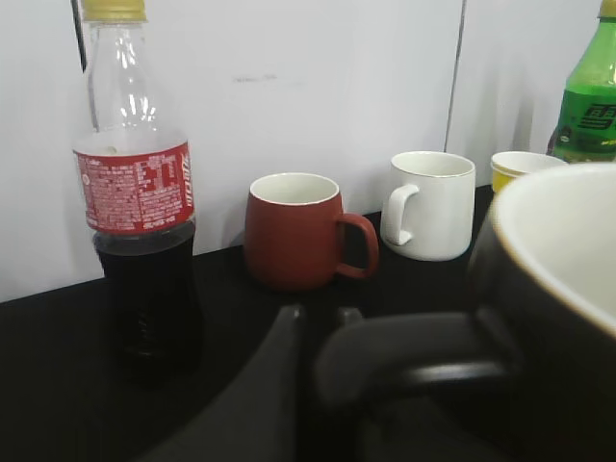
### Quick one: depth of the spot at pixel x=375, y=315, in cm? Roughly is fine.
Depth: 37 centimeters.

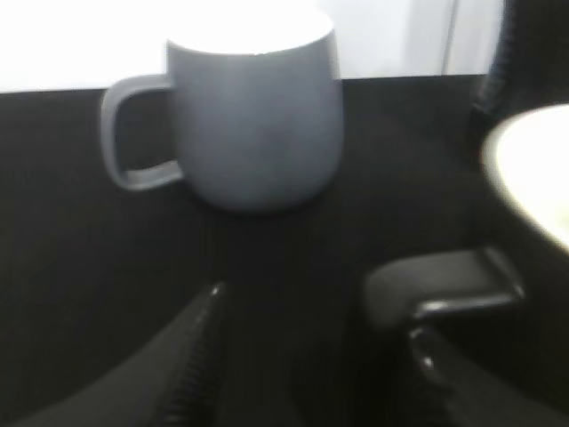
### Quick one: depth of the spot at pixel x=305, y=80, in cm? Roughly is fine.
Depth: 18 centimeters.

